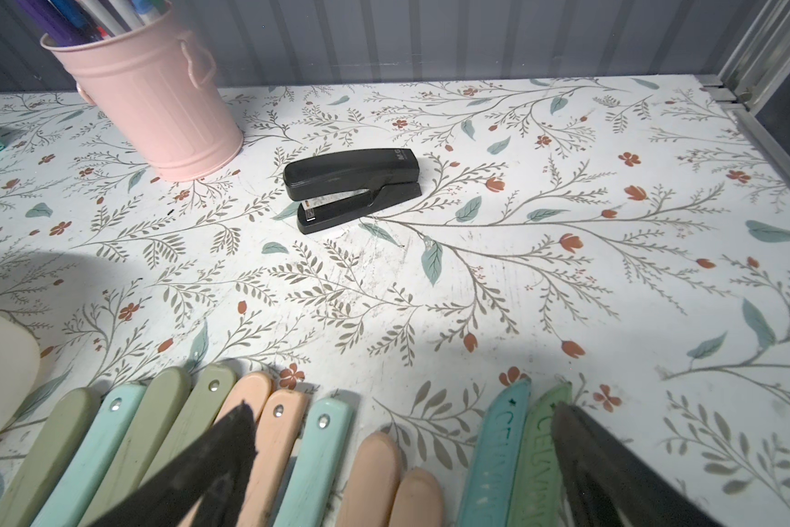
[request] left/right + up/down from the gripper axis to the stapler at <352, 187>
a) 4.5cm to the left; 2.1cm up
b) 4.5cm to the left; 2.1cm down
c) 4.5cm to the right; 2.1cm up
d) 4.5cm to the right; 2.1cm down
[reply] a) 4.5cm to the left; 2.1cm up
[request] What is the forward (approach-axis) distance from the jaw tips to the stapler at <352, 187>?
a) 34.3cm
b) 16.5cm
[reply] b) 16.5cm
